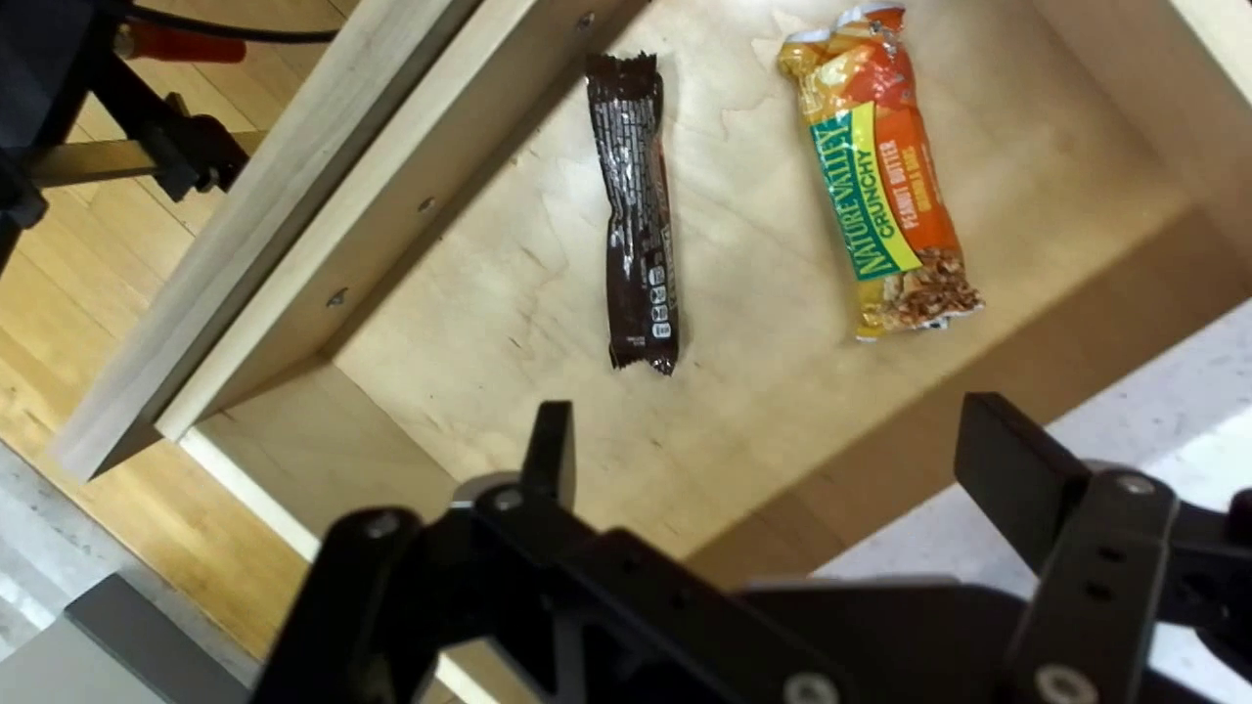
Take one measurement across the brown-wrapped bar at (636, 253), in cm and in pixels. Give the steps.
Actual size ≈ 12.7 cm
Endpoints: (622, 58), (644, 361)
Apparent size = sqrt((644 - 622)^2 + (361 - 58)^2) = 304 px
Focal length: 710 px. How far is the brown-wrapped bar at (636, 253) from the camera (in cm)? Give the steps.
Depth = focal length * actual size / apparent size = 710 * 12.7 / 304 = 29.7 cm
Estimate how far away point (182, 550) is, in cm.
146.9
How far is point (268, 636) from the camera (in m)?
1.502
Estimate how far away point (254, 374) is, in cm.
31.2
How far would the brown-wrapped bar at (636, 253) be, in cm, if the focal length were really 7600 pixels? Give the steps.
Depth = focal length * actual size / apparent size = 7600 * 12.7 / 304 = 317.5 cm
